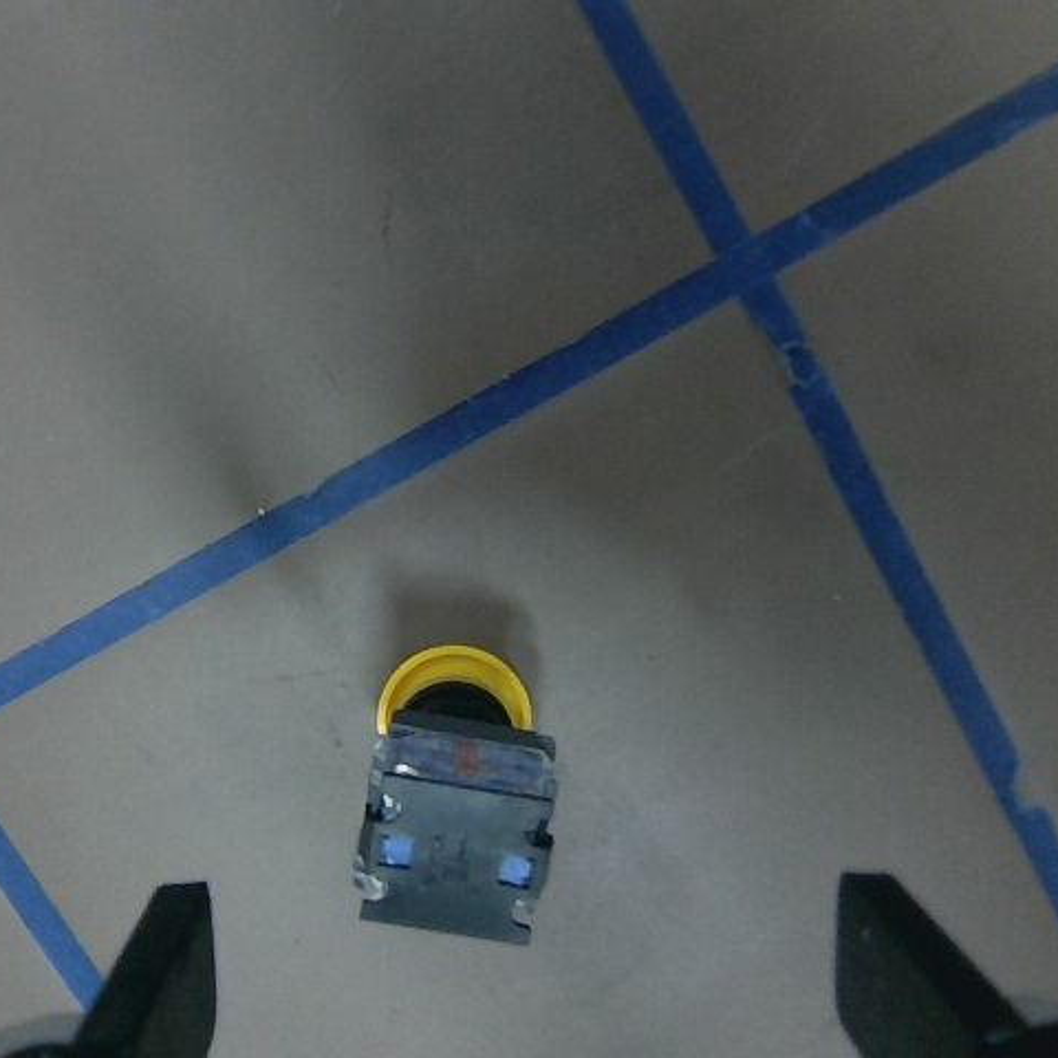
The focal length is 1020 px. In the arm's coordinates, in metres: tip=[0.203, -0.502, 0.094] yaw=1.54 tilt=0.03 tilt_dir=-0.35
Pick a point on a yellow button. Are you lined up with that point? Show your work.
Yellow button: pixel (455, 823)
Going straight down, the gripper lands at: (505, 806)
Error right in the picture: about -0.009 m
Error up in the picture: about -0.003 m
Picture right, in the arm's axes = (cos(yaw), sin(yaw)) = (cos(1.54), sin(1.54)) = (0.031, 1.000)
Picture up, in the arm's axes = (-sin(yaw), cos(yaw)) = (-1.000, 0.031)
Move = error right * picture right + error up * picture up = -0.009 * (0.031, 1.000) + (-0.003) * (-1.000, 0.031) = (0.003, -0.009) m
Goal = tip + move = (0.203, -0.502) + (0.003, -0.009) = (0.206, -0.511) m
Distance to move = sqrt(0.003^2 + (-0.009)^2) = 0.009 m
Lined up (within 0.02 m)? 0.009 < 0.02, so yes
